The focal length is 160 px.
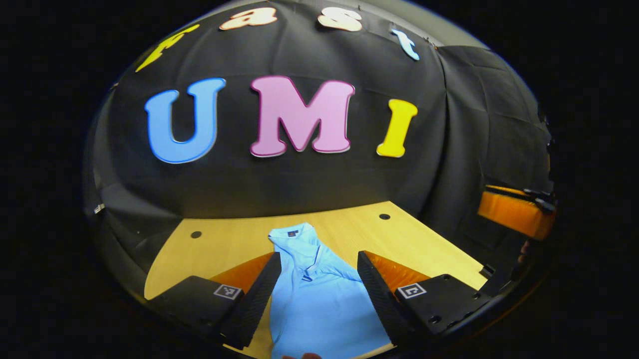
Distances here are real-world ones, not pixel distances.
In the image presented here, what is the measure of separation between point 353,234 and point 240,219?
47.3 centimetres

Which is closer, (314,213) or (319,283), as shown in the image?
(319,283)

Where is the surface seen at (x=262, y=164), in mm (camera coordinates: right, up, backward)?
(-187, 70, -512)

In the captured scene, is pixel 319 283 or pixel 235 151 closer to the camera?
pixel 319 283

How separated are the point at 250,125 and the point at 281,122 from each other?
96 millimetres

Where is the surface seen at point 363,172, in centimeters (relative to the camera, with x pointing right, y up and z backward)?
(18.7, 5.1, -63.7)

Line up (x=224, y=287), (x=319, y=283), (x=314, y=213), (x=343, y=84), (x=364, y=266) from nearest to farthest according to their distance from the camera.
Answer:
(x=224, y=287) < (x=364, y=266) < (x=319, y=283) < (x=343, y=84) < (x=314, y=213)

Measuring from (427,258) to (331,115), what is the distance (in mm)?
640

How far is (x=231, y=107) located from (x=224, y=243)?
523mm

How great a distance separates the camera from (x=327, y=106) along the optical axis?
468 millimetres

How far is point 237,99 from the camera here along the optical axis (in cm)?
37.7

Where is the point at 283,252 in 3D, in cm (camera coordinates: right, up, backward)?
(-11.0, -24.7, -45.3)

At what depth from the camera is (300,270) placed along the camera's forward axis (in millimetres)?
370

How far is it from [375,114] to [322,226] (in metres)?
0.530

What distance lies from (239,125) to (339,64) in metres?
0.413

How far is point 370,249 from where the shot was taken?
0.468 metres

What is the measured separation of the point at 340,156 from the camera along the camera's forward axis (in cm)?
57.5

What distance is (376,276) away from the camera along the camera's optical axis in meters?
0.095

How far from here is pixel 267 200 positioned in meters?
0.596

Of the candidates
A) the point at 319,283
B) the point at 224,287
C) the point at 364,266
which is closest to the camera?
the point at 224,287

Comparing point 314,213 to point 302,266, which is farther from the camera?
point 314,213

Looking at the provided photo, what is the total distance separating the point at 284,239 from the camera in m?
0.516

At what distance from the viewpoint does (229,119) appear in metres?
0.399
